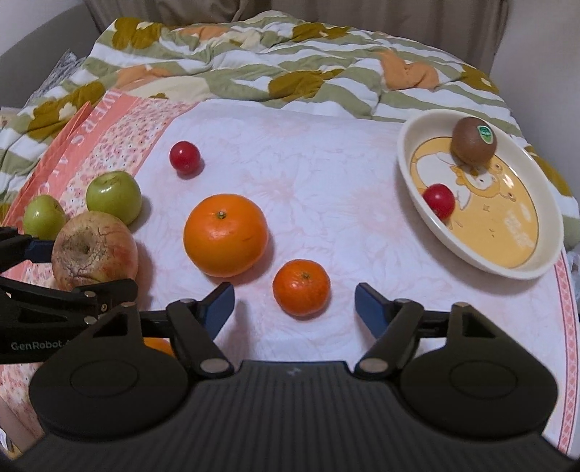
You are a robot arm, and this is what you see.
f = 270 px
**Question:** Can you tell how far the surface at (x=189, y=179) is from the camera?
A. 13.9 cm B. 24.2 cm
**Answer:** B.

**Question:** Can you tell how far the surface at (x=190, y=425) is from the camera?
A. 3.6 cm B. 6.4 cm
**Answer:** A.

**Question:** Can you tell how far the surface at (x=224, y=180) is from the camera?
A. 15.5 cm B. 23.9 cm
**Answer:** B.

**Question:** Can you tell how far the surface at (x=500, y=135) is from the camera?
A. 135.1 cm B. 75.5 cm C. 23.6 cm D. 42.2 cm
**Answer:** C.

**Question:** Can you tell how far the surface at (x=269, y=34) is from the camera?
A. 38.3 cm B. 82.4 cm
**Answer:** B.

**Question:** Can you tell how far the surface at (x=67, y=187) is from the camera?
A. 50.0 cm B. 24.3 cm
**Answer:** B.

